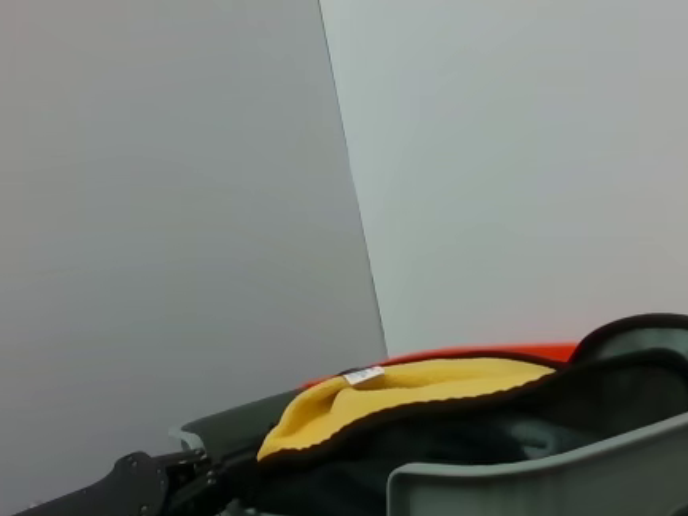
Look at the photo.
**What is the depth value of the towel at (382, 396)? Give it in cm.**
I'd say 51.6cm.

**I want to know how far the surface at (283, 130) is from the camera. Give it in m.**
I'd estimate 0.857m.

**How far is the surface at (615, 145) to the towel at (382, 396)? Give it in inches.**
9.4in or so.

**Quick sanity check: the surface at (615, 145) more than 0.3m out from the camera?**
yes

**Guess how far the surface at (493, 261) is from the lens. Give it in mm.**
That's 741mm.

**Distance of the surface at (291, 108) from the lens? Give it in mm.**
Roughly 862mm.

